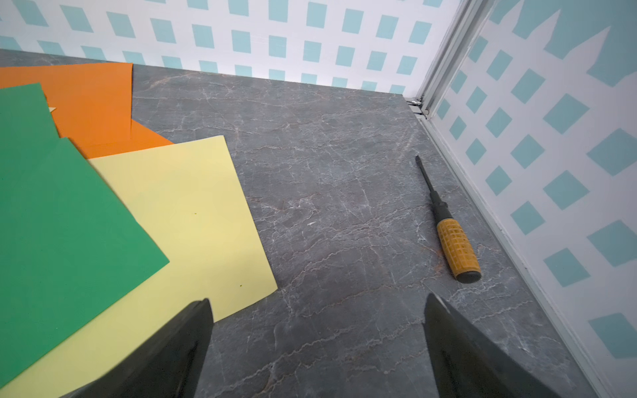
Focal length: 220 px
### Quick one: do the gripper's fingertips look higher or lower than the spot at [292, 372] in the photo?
higher

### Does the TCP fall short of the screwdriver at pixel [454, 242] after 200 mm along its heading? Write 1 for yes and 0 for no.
0

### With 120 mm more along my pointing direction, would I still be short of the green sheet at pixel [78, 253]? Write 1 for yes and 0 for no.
0

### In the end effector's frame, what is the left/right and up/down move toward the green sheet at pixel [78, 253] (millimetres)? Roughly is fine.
179 mm left, 26 mm down

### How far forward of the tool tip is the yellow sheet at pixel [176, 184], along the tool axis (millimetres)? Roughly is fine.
139 mm

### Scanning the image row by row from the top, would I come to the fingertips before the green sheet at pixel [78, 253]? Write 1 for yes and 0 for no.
0

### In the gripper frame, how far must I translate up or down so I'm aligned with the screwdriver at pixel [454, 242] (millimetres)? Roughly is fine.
46 mm down

